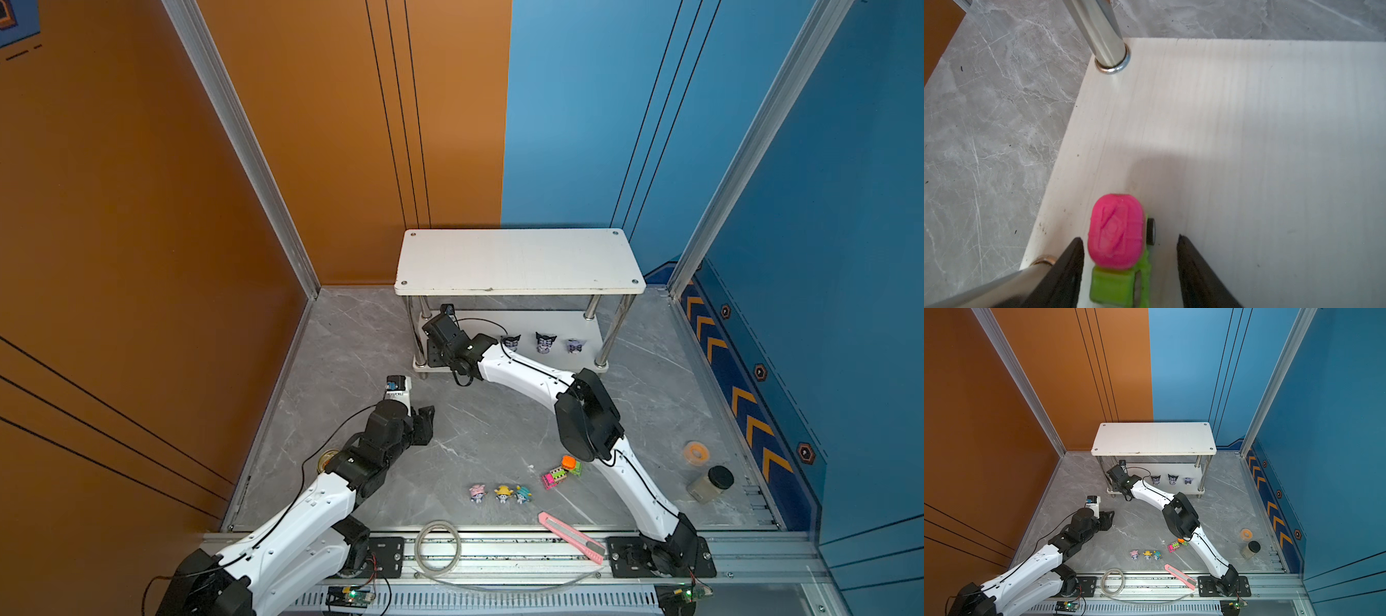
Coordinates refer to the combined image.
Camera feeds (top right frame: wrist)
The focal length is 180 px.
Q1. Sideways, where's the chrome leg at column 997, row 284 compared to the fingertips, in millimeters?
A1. left: 61 millimeters

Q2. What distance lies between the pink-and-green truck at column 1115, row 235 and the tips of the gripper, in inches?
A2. 1.0 inches

